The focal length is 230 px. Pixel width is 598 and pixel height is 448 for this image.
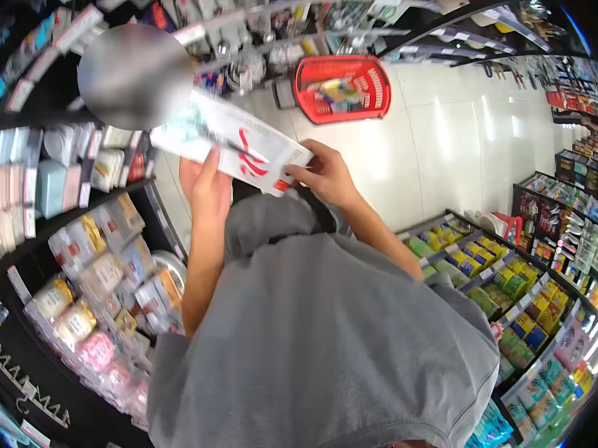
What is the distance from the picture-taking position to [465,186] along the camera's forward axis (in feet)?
5.701

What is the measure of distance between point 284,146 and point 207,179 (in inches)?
4.66

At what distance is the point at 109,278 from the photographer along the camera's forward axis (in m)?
0.672

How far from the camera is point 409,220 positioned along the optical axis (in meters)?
1.575

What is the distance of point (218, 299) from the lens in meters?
0.261

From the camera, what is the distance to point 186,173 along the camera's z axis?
0.943 ft

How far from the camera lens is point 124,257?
0.819 m

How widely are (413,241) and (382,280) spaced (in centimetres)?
136.9

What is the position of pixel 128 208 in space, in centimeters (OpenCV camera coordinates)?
(-86.8, -8.1, 93.5)

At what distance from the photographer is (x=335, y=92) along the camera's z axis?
3.534 ft

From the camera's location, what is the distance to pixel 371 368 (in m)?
0.156

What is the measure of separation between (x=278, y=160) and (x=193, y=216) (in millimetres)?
149

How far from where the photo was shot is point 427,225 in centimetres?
150.4

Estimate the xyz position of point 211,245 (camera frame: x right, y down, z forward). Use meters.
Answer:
(-0.126, 0.032, 0.316)

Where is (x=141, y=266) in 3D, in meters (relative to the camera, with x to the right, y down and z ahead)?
(-0.781, 0.213, 0.932)
